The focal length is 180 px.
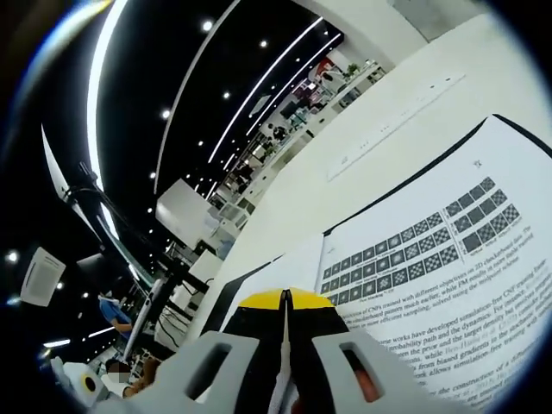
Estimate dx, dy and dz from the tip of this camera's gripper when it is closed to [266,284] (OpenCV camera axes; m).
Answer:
(-0.023, 0.025, 0.080)

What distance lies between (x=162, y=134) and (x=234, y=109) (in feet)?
7.388

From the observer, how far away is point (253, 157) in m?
5.318

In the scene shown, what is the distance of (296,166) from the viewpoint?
0.669 metres

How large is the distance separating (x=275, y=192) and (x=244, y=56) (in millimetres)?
4062

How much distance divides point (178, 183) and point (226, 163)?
5.345ft

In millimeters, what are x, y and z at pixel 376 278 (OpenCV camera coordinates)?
(53, 38, 89)

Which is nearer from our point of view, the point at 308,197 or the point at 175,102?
the point at 308,197

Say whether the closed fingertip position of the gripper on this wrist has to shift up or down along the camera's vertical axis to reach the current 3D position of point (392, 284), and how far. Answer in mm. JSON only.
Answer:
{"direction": "up", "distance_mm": 24}

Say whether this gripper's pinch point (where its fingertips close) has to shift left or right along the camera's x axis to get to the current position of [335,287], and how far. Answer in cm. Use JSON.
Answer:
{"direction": "right", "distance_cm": 3.1}

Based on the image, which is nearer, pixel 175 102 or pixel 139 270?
pixel 139 270

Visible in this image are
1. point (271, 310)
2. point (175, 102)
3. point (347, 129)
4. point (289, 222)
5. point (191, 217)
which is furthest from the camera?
point (191, 217)

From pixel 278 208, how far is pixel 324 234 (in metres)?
0.261

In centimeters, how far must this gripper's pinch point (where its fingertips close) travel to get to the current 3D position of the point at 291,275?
4.6

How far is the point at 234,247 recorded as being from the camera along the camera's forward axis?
1.948 feet

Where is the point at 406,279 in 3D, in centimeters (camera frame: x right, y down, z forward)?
(6.2, 3.4, 7.1)

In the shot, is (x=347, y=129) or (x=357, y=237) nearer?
(x=357, y=237)

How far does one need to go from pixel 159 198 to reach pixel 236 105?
128.08 inches

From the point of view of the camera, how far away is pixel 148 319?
0.297 meters

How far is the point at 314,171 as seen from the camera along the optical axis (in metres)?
0.404

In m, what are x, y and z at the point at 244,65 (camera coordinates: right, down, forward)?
(-0.876, -3.347, 3.113)

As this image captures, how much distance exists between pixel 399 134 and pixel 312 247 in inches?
6.92

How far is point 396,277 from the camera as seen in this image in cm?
7.8

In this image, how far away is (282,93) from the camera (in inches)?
210.06

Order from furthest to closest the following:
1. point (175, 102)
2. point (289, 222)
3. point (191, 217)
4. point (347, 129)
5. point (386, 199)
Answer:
point (191, 217) > point (175, 102) > point (347, 129) > point (289, 222) > point (386, 199)

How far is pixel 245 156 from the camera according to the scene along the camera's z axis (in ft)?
17.472

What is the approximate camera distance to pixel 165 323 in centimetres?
106.8
